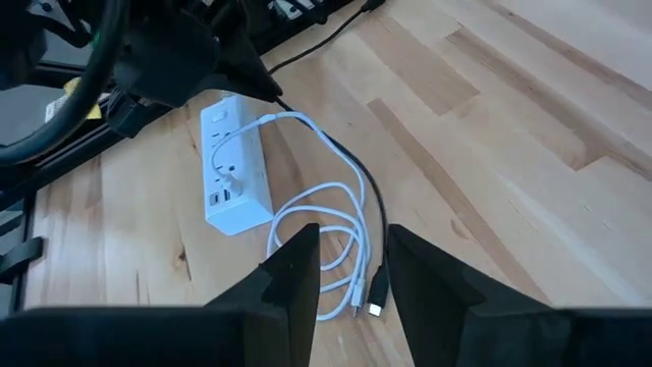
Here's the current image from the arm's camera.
**Question:** Is the white power strip near [233, 167] further left than the gripper is? Write 1 for yes and 0 for no.
**Answer:** 1

**Question:** gripper pushed 0.1m where it points... still short of the white power strip near [233, 167]? Write 1 for yes and 0 for no.
**Answer:** 1

